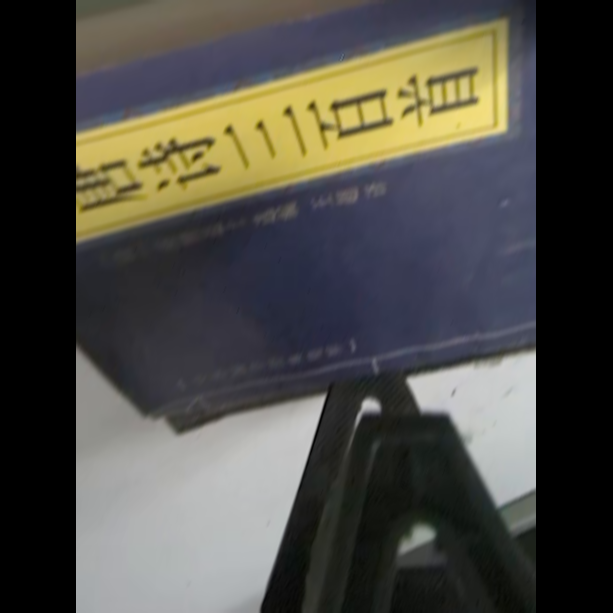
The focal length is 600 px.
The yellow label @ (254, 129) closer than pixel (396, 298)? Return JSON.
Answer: {"answer": true}
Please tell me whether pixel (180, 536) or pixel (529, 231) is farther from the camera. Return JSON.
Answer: {"answer": "pixel (180, 536)"}
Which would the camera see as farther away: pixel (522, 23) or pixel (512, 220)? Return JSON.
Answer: {"answer": "pixel (512, 220)"}
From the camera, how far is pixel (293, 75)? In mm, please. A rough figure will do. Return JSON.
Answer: {"answer_mm": 103}
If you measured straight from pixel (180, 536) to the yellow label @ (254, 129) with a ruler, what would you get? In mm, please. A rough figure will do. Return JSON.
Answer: {"answer_mm": 277}
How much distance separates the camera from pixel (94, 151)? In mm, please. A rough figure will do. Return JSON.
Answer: {"answer_mm": 113}
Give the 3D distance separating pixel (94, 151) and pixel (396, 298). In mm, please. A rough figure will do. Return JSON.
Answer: {"answer_mm": 85}
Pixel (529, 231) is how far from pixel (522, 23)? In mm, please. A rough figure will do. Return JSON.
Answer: {"answer_mm": 61}
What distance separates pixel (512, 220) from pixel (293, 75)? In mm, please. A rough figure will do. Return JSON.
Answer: {"answer_mm": 68}
